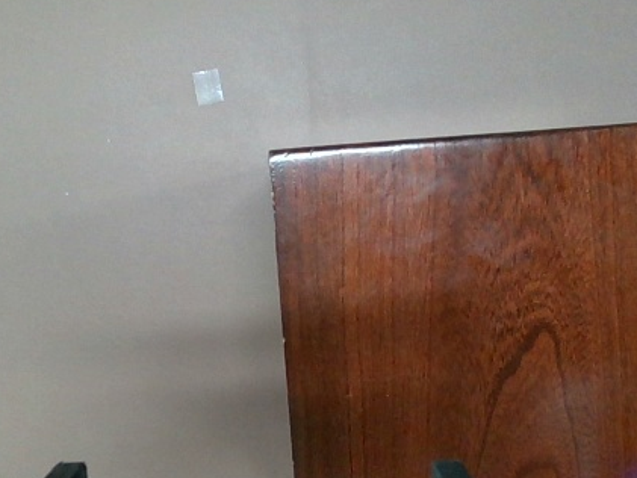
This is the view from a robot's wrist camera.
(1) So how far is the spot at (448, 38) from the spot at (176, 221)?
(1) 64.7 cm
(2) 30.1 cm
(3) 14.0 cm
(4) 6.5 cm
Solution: 2
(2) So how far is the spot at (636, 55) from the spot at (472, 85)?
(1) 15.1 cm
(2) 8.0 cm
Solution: 1
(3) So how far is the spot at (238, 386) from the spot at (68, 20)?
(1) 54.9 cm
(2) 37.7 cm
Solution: 2
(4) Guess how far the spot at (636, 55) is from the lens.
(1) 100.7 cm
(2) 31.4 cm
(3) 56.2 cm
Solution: 3
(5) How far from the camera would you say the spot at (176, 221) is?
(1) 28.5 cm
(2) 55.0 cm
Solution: 2
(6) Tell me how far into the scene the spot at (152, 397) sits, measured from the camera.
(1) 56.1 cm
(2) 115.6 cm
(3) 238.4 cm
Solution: 1
